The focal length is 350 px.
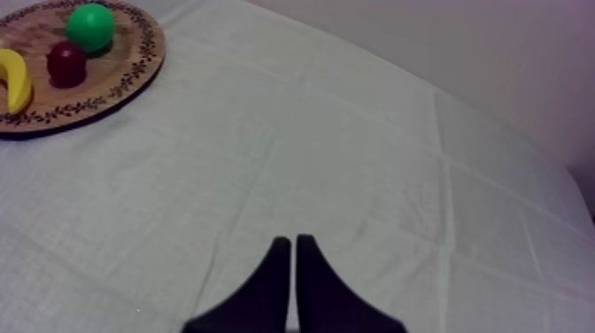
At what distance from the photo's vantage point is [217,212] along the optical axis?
0.303 meters

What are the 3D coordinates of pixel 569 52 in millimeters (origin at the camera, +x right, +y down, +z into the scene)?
(509, -224, 498)

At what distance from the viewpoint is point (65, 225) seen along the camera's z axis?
0.248 meters

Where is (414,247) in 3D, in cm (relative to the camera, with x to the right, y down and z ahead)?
(10.9, 8.1, 33.3)

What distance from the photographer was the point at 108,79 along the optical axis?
0.370 m

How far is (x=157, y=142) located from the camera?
341mm

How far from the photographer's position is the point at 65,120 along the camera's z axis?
0.310 m

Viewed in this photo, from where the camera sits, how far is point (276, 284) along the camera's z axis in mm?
81

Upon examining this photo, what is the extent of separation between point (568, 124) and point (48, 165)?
34.48 inches

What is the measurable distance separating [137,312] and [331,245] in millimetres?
179

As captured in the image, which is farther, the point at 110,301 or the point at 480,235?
the point at 480,235

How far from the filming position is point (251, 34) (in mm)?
543

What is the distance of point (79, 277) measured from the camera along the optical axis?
222mm

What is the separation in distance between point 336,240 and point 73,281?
0.237 metres

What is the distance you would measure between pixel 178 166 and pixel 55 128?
0.158 m

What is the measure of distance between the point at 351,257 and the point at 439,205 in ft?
0.487

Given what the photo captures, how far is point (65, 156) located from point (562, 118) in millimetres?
838

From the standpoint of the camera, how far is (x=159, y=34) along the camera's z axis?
1.467ft

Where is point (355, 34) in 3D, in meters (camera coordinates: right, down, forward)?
(0.090, -0.249, 0.607)

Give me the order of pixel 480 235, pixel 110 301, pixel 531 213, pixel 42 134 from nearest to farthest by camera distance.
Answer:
1. pixel 110 301
2. pixel 42 134
3. pixel 480 235
4. pixel 531 213

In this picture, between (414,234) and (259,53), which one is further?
(259,53)

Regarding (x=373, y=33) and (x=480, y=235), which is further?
(x=373, y=33)

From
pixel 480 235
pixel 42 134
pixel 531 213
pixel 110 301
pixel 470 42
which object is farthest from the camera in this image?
pixel 470 42
